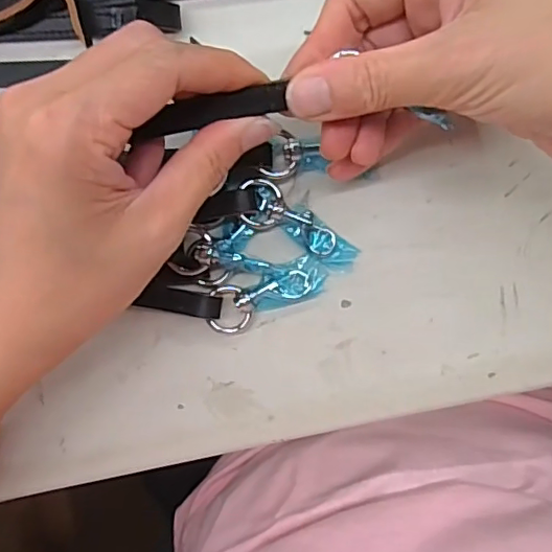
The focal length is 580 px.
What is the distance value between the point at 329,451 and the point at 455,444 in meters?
0.074

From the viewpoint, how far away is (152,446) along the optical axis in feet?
0.935

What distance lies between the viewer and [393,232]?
0.881ft

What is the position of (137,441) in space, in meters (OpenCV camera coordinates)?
(-0.068, 0.081, 0.286)

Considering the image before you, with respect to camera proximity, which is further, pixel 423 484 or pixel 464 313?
pixel 423 484

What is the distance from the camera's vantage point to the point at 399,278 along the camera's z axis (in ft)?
0.889

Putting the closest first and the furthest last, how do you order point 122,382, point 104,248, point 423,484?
point 104,248 → point 122,382 → point 423,484

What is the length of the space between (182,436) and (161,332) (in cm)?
5.1

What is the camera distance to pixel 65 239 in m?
0.189

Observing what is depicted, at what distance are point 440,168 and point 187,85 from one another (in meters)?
0.127

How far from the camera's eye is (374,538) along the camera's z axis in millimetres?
286

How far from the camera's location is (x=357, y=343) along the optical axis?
0.900ft

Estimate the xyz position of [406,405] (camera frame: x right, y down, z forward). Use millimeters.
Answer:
(61, 60, 271)

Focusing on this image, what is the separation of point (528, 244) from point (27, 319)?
0.213 m

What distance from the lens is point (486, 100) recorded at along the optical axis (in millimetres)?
187

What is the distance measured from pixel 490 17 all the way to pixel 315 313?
0.470 feet

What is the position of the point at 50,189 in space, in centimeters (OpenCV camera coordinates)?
(-7.0, -2.7, 18.0)

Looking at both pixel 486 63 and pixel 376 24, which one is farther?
pixel 376 24

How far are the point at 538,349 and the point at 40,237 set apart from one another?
0.711 feet

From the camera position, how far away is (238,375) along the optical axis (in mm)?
279

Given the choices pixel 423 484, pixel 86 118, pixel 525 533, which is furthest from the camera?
pixel 423 484

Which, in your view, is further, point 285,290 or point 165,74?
point 285,290

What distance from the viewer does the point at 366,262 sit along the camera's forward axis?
0.889 feet
